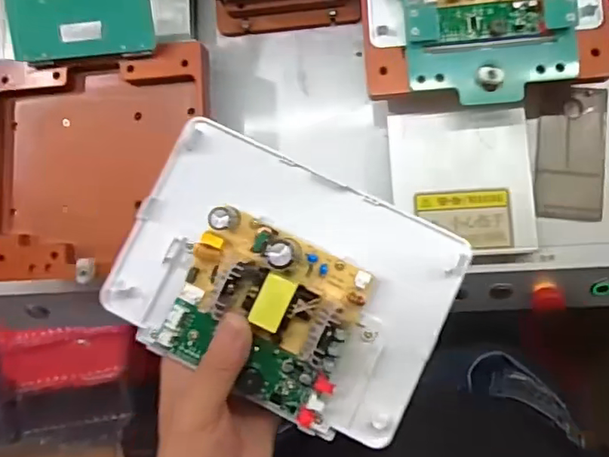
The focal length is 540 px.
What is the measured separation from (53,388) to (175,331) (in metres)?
0.924

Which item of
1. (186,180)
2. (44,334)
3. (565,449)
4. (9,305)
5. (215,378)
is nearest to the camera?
(215,378)

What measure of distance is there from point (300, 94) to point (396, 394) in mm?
303

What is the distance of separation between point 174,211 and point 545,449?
1.243 ft

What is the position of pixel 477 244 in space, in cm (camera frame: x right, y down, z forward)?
(15.0, 1.2, 45.8)

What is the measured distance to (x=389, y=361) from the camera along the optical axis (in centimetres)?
31.7

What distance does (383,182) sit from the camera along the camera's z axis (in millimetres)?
475

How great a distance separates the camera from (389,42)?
435mm

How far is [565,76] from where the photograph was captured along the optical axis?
0.403 m

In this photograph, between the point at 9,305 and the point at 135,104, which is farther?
the point at 9,305

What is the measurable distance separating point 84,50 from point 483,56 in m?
0.345

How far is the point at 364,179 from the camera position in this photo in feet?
1.567

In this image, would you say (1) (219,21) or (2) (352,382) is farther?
(1) (219,21)

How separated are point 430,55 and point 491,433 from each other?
33.6 centimetres

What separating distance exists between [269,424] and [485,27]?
33.6 centimetres

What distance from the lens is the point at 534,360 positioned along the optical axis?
2.999 ft

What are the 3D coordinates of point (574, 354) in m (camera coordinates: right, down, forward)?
(0.449, 0.202, 0.891)

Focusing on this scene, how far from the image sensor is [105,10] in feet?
1.475

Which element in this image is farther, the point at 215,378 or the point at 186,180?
the point at 186,180

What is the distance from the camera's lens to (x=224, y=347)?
30.3cm

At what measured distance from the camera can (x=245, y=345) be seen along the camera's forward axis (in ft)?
1.003

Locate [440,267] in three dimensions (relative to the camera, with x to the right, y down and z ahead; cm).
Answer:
(8.1, 2.1, 31.5)

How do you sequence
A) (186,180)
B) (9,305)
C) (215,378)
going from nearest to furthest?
1. (215,378)
2. (186,180)
3. (9,305)
